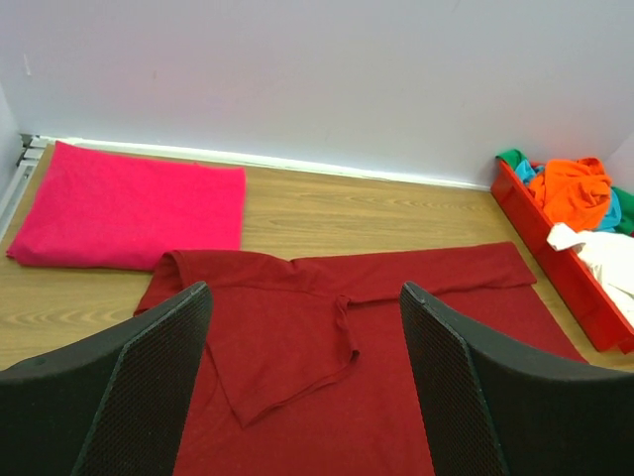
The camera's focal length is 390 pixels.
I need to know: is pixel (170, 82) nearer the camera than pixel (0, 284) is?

No.

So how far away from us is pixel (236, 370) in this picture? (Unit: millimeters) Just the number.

452

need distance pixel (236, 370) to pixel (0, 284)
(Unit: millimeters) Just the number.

295

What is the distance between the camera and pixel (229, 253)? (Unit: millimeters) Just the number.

527

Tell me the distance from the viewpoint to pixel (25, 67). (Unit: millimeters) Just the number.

563

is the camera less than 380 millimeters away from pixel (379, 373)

No.

